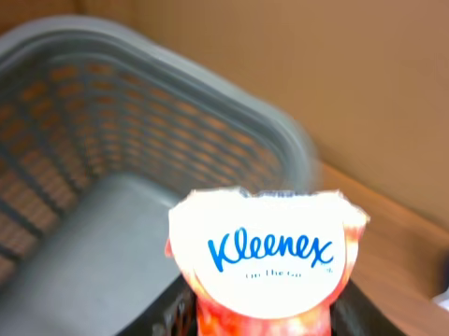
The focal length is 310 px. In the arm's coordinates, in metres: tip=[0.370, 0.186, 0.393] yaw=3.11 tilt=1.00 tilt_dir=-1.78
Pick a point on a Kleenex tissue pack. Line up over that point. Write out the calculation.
Kleenex tissue pack: pixel (268, 251)
Going straight down, the gripper lands at: (261, 275)
Gap right in the picture ≈ -0.008 m (as if seen from straight overhead; perspective puts the point's pixel right of the landing spot)
Gap up in the picture ≈ -0.001 m
Picture right, in the arm's axes = (cos(yaw), sin(yaw)) = (cos(3.11), sin(3.11)) = (-1.000, 0.032)
Picture up, in the arm's axes = (-sin(yaw), cos(yaw)) = (-0.032, -1.000)
Move = gap right * picture right + gap up * picture up = -0.008 * (-1.000, 0.032) + (-0.001) * (-0.032, -1.000) = (0.008, 0.001) m
Target = tip + move = (0.370, 0.186) + (0.008, 0.001) = (0.378, 0.187) m
Distance to move = sqrt(0.008^2 + 0.001^2) = 0.008 m
Lined up before moving (within 0.02 m)? 0.008 < 0.02, so yes
